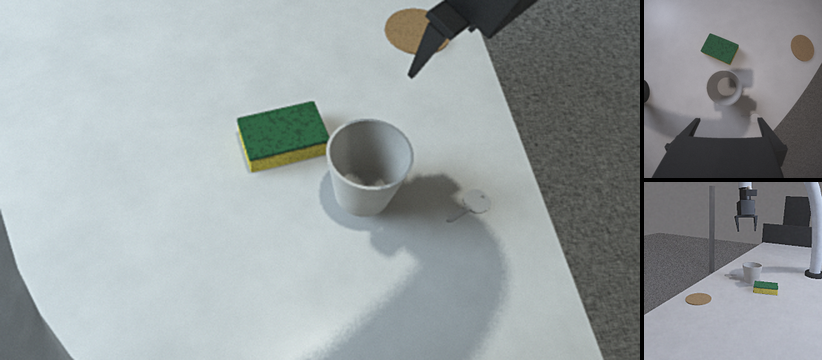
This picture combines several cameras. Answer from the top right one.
Q: How far into the scene is the key at (752, 117), counting from the camera in cm? No need to be exact. Write numbers in words.
A: thirty-five centimetres
Q: I need the actual distance from the key at (752, 117) to the sponge at (720, 49), not the on-screen one. [cm] No need to be exact. Write numbers in words.
A: twenty-two centimetres
Q: Which lies at a shorter distance from the camera: the coaster at (802, 47) or the point at (809, 144)?
A: the coaster at (802, 47)
Q: Estimate the camera's range to the sponge at (720, 49). [cm] No need to be exact. Write numbers in words.
A: thirty-two centimetres
Q: Say the depth of the point at (656, 125). [cm] No need to be exact. Write numbers in words.
A: thirty-seven centimetres
